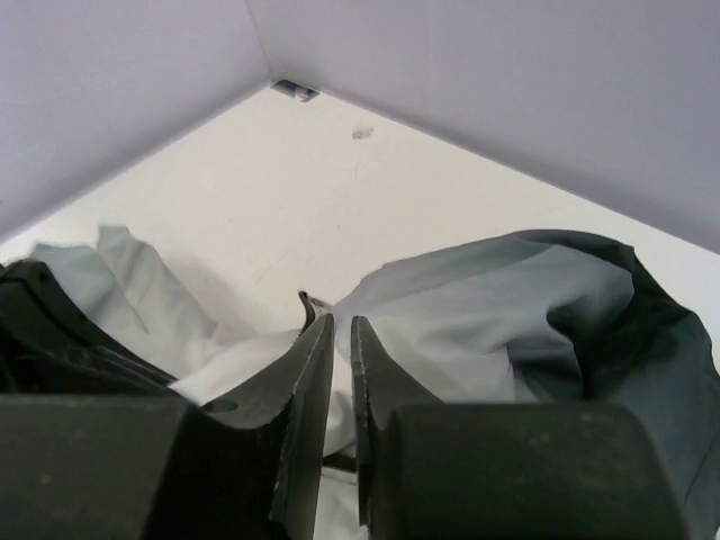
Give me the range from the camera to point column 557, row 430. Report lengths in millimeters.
34 mm from the camera.
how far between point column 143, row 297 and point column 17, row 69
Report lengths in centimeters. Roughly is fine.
I'd say 47 cm.
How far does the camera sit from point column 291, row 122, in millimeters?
Depth: 696 mm.
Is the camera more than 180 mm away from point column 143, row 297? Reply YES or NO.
YES
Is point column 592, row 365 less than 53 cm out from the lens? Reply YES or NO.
YES
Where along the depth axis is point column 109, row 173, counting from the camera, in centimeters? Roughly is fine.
Somewhere near 72 cm.
